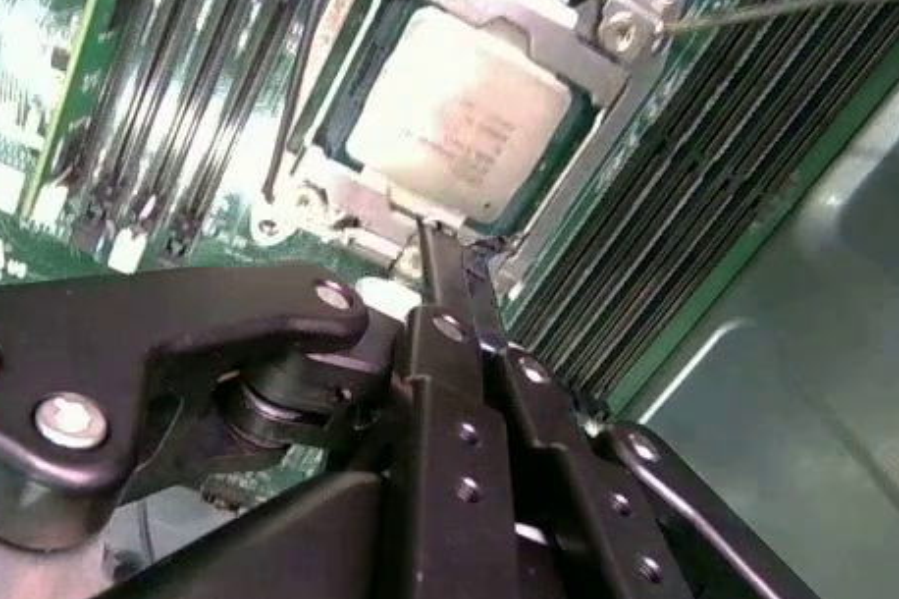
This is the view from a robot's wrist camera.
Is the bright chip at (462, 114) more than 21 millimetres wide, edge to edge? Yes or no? yes
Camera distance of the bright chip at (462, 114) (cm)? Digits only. 18.0
